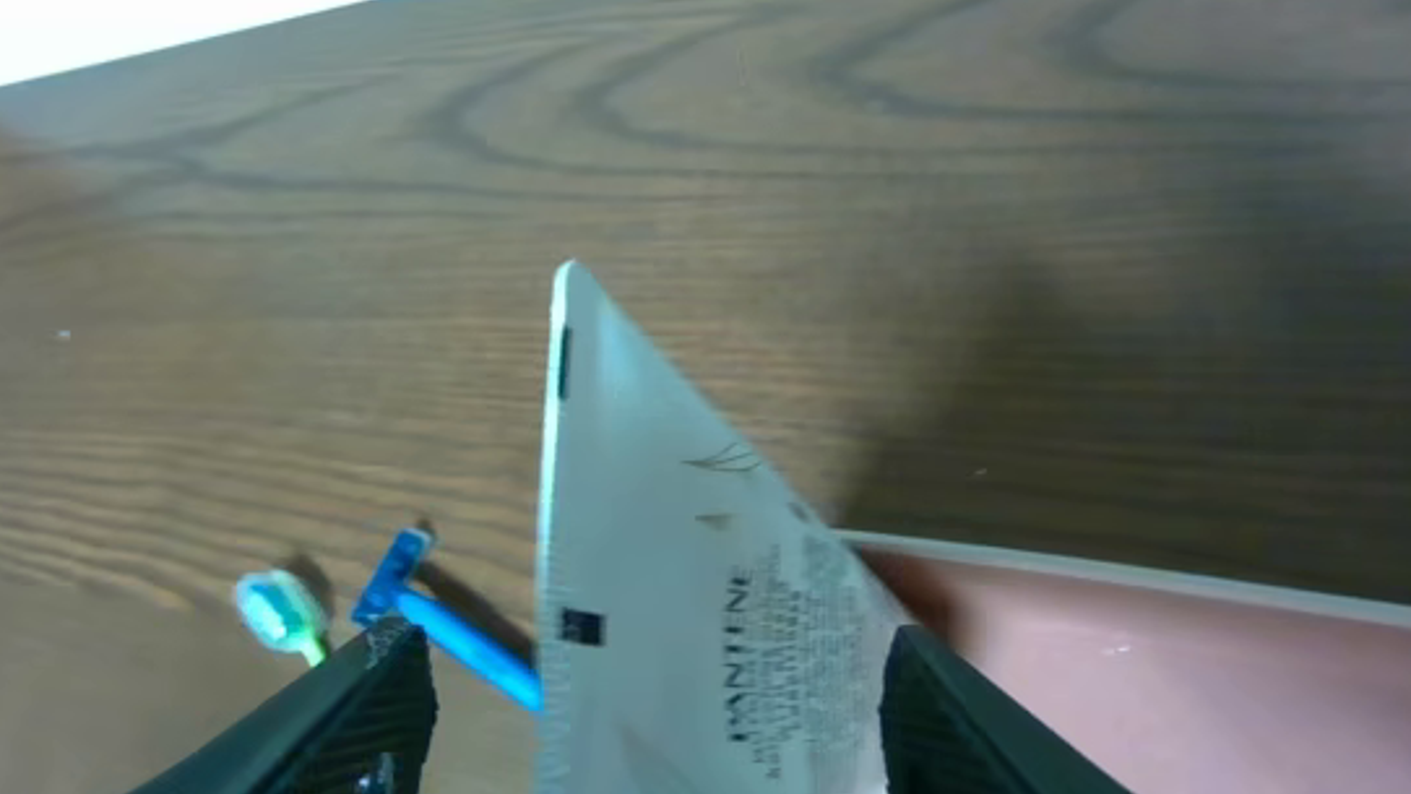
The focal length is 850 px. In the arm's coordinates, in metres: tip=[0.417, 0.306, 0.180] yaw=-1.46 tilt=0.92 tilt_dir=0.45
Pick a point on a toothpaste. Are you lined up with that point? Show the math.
Toothpaste: pixel (719, 620)
Spot straight below the gripper: (644, 694)
Gap right in the image ≈ 0.008 m
Gap up in the image ≈ 0.008 m
Image right, in the arm's axes = (cos(yaw), sin(yaw)) = (cos(-1.46), sin(-1.46)) = (0.111, -0.994)
Image up, in the arm's axes = (-sin(yaw), cos(yaw)) = (0.994, 0.111)
Move = gap right × image right + gap up × image up = 0.008 × (0.111, -0.994) + 0.008 × (0.994, 0.111) = (0.009, -0.007) m
Goal = tip + move = (0.417, 0.306) + (0.009, -0.007) = (0.426, 0.299) m
Length of the move = √(0.009² + (-0.007)²) = 0.011 m
Lined up (within 0.02 m)? 0.011 < 0.02, so yes
